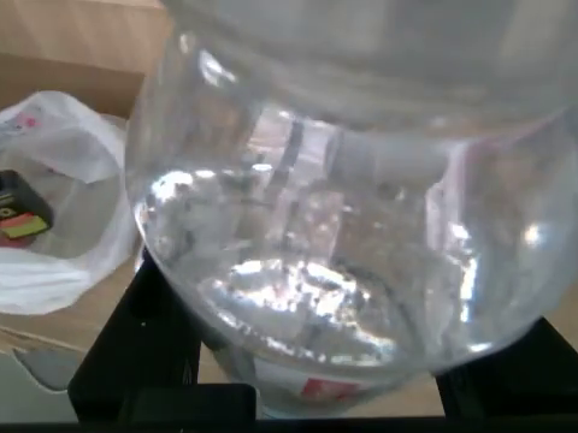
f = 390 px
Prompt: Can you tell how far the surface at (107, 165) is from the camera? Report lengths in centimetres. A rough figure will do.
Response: Roughly 52 cm.

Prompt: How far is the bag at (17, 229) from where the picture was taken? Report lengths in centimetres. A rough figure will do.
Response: Roughly 48 cm.

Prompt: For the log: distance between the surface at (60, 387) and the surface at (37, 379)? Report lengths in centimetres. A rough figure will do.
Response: Roughly 7 cm.

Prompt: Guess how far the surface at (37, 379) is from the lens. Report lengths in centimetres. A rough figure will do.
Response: Roughly 103 cm.

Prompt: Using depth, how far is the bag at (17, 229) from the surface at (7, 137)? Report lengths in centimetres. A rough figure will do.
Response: Roughly 13 cm.

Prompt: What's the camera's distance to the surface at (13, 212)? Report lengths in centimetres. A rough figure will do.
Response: Roughly 46 cm.

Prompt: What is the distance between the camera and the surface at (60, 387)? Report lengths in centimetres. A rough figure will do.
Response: Roughly 103 cm.

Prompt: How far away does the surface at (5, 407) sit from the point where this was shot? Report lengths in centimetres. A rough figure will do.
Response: Roughly 99 cm.

